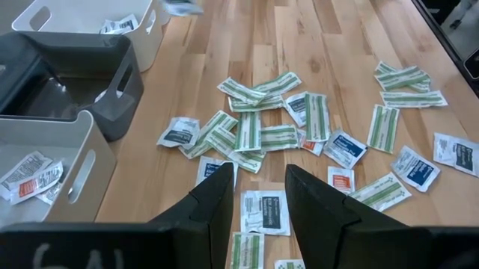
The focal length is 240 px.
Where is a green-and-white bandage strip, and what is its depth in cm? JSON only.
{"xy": [248, 134], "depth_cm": 33.5}
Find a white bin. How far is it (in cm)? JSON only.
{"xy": [60, 16], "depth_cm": 44.0}
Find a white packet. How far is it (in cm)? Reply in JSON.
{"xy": [413, 168], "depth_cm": 31.0}
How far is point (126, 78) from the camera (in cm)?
34.2
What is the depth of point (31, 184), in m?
0.297
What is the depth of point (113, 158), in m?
0.311
